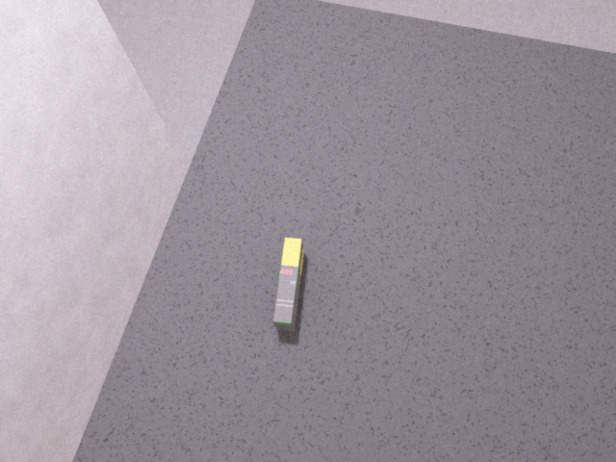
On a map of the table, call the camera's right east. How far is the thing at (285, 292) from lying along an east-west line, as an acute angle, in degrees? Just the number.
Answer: 83
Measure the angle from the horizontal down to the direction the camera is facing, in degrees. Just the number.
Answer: 69
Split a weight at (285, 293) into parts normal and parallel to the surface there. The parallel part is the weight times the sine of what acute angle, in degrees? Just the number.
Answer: 0
